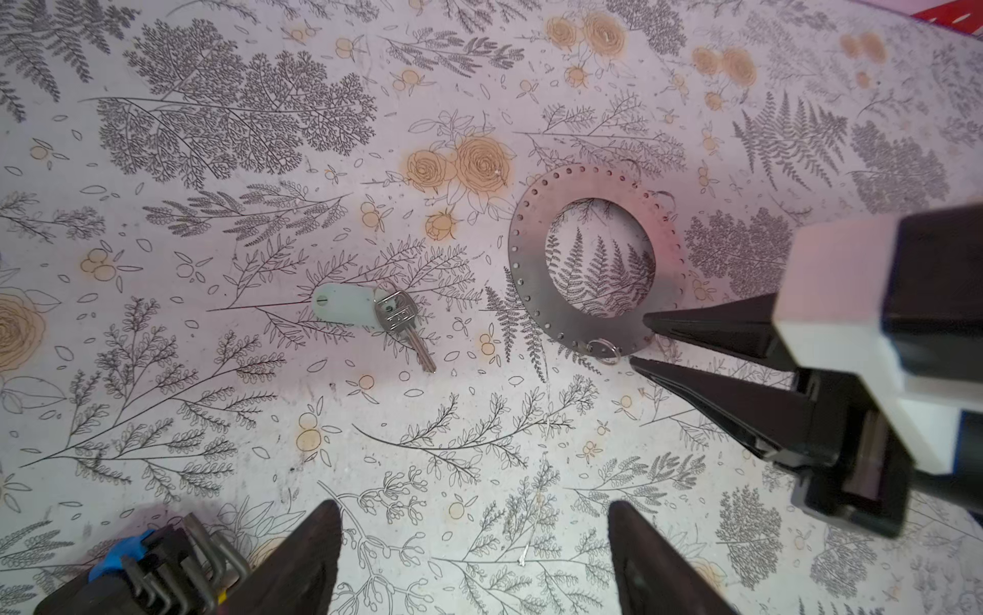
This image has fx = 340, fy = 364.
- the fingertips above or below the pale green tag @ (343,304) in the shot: below
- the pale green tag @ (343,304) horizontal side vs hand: left
